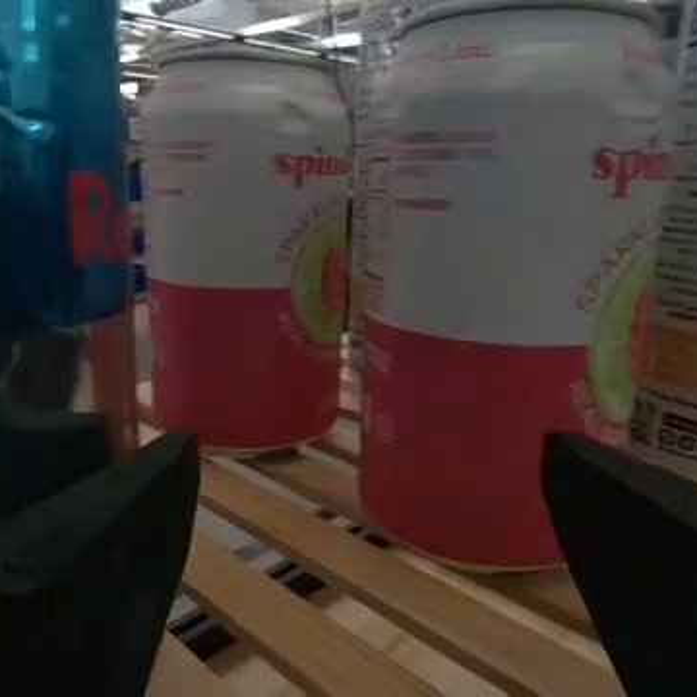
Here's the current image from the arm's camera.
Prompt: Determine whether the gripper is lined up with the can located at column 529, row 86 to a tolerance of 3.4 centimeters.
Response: No

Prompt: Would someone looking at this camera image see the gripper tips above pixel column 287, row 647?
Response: Yes

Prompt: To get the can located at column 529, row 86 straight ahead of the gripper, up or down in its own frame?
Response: Up

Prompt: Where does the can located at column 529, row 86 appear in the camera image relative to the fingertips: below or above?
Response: Above

